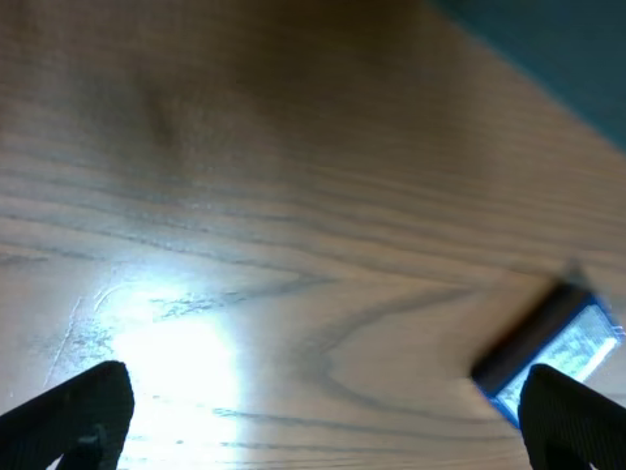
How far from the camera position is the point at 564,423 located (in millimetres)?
76

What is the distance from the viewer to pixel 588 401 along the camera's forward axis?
0.235ft

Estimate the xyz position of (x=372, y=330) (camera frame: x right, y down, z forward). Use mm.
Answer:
(29, 47, 209)

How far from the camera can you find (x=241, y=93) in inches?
6.65

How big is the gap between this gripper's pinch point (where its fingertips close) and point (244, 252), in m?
0.097

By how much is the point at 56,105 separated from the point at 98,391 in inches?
4.56

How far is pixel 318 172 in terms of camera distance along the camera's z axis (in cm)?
18.4

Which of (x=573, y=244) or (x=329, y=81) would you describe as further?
(x=573, y=244)

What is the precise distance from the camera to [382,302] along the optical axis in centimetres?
20.7

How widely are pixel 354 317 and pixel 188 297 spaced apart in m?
0.078

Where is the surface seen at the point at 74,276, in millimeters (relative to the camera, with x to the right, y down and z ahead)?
(-94, 16, 169)

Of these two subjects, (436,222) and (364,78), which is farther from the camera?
(436,222)

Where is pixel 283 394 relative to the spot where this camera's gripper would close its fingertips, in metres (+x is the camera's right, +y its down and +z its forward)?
(-0.015, 0.043, 0.109)

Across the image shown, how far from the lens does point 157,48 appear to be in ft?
0.519

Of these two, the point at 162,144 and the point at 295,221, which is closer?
the point at 162,144

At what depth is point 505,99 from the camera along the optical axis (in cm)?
19.8

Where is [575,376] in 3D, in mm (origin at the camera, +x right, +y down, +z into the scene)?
(139, 75, 220)

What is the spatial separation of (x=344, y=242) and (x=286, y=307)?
4.0cm

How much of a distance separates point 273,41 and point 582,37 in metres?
0.115

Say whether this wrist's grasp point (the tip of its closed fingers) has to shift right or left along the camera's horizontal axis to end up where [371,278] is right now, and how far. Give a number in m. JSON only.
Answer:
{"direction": "right", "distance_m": 0.026}

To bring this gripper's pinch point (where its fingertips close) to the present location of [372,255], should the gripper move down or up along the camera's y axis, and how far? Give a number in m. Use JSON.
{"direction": "up", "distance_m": 0.024}

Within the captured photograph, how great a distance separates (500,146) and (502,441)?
174mm

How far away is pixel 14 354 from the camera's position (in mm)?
170

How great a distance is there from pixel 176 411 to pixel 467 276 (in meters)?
0.155

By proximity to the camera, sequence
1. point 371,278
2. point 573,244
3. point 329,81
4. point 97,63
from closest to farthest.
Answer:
1. point 97,63
2. point 329,81
3. point 371,278
4. point 573,244

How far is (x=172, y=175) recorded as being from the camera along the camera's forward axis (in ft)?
0.556

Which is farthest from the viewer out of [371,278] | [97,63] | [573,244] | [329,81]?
[573,244]
